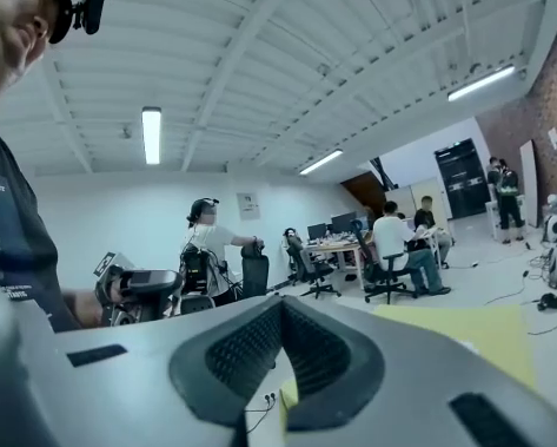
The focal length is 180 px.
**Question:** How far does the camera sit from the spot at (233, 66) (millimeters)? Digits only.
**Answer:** 1321

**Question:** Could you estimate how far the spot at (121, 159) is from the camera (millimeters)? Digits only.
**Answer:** 2573

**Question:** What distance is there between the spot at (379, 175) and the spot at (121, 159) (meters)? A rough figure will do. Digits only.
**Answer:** 7.86

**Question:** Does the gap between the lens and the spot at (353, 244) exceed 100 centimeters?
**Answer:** Yes

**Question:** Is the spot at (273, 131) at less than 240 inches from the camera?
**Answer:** Yes

